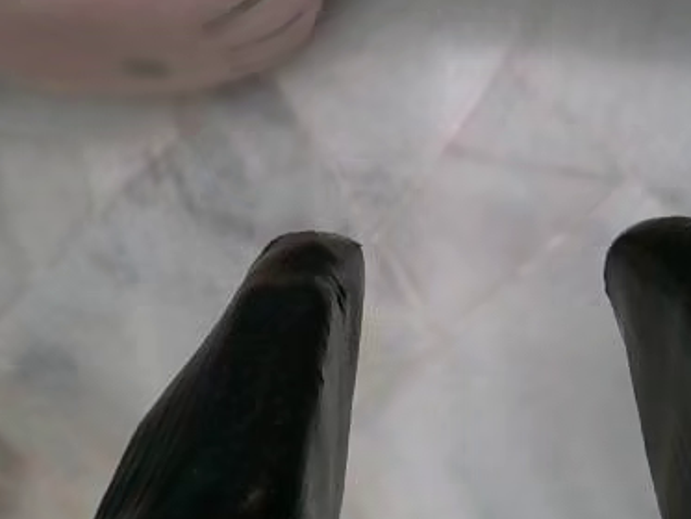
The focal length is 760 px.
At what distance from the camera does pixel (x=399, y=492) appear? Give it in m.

0.651 meters

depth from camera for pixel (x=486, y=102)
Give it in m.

0.618 meters

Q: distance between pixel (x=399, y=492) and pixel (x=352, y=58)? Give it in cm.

37.8 centimeters

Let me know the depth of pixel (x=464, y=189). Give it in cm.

62.7 centimeters

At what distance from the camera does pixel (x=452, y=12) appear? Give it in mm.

625 millimeters

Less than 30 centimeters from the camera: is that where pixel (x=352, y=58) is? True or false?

false

